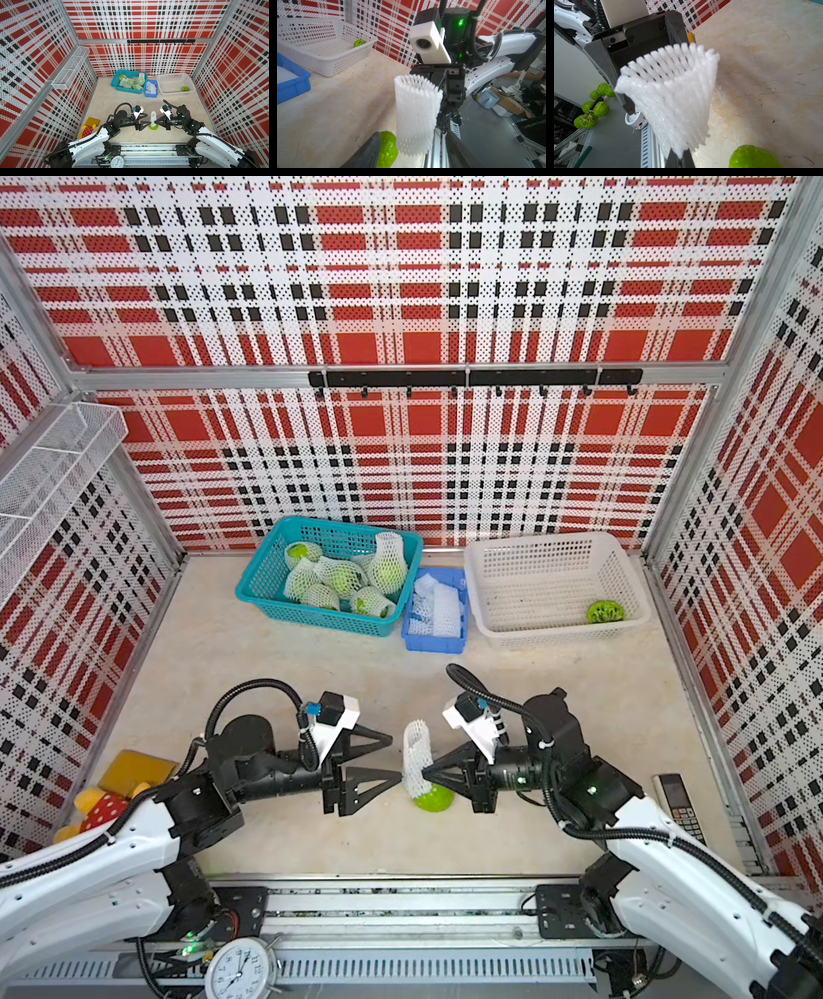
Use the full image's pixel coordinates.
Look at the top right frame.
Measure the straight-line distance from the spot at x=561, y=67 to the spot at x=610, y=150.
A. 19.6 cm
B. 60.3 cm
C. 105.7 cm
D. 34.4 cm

B. 60.3 cm

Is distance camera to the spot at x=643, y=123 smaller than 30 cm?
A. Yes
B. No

B. No

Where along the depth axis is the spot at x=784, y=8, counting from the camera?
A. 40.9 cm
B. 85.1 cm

A. 40.9 cm

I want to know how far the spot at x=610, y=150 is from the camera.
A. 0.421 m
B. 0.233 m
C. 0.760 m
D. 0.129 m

A. 0.421 m

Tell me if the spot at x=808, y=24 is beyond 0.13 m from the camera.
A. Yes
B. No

A. Yes

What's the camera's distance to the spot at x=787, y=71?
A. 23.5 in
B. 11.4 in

B. 11.4 in

